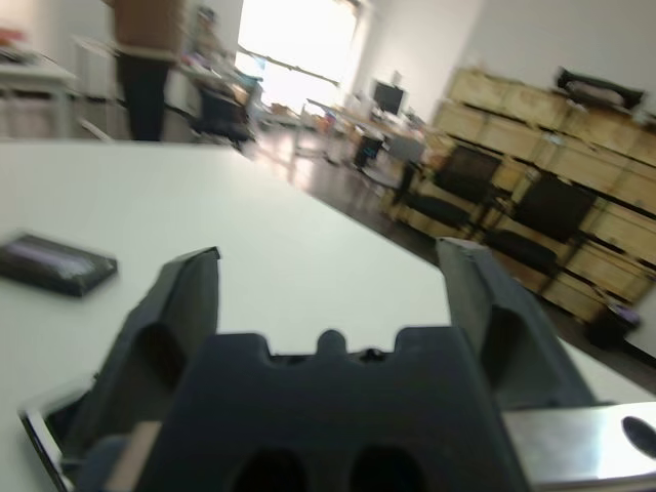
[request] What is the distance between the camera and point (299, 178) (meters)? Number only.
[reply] 3.038
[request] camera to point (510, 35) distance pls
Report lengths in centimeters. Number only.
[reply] 234.4
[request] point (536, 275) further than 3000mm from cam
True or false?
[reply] False.
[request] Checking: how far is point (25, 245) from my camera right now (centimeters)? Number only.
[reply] 31.8
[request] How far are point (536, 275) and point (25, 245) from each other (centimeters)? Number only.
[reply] 261.4
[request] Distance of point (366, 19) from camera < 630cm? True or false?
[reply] True.
